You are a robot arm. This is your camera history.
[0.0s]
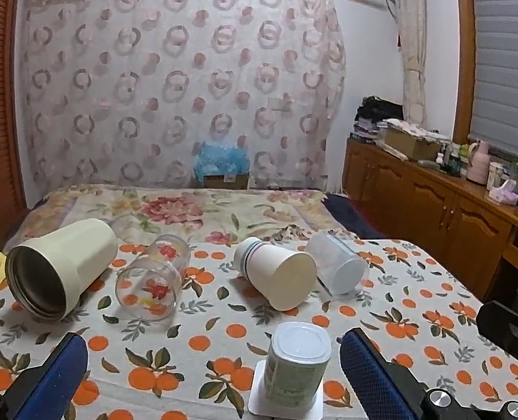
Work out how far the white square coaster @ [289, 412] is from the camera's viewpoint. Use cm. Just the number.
21.7
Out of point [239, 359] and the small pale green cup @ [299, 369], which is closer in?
small pale green cup @ [299, 369]
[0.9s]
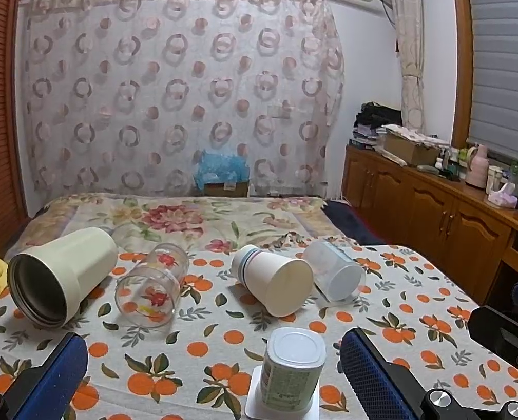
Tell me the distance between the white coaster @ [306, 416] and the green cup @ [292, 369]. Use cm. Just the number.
6.2
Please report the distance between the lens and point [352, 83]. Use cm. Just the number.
227.8
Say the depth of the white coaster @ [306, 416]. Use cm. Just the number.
21.9
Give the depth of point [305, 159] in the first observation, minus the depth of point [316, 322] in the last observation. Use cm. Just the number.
200.8
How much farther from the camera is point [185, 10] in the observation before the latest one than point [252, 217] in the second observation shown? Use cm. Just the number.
41.1
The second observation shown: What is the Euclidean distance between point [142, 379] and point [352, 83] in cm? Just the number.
249.6
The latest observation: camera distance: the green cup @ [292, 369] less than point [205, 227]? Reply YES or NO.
YES
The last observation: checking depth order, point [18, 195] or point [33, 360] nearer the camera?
point [33, 360]
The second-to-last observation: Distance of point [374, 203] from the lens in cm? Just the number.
210.6
